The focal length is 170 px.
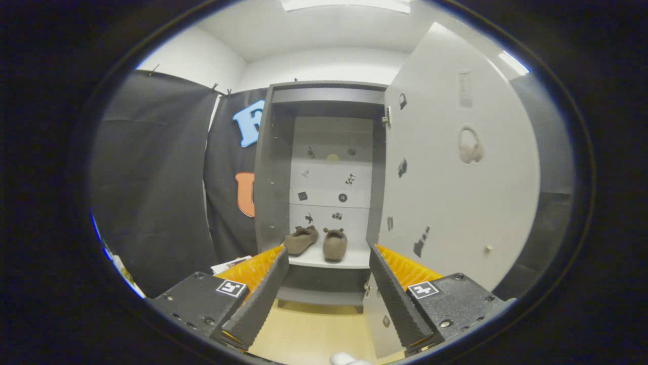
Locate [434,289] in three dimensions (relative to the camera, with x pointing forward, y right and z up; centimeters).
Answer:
(6.0, 5.8, -6.3)

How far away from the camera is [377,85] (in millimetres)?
405

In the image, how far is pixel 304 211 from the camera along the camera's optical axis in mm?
705

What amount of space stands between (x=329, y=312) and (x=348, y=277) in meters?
0.202

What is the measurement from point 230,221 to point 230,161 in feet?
1.426

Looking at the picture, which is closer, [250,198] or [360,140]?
[360,140]

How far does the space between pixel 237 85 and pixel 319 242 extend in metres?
1.432

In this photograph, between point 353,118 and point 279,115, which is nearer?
point 279,115

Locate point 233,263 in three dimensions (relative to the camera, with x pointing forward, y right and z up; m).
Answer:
(0.653, -0.481, -0.428)

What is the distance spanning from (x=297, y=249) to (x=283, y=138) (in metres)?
0.444

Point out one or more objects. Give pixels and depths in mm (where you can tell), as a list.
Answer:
- shoe cabinet (324, 96): 457 mm
- open door (456, 182)

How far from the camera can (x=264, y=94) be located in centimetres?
88.4

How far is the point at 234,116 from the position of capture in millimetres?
903

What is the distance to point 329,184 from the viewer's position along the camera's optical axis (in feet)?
2.274

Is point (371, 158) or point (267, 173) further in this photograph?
point (371, 158)

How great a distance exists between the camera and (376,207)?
1.919 feet

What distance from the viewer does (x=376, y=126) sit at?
0.620 meters

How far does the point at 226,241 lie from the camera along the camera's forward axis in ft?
2.982
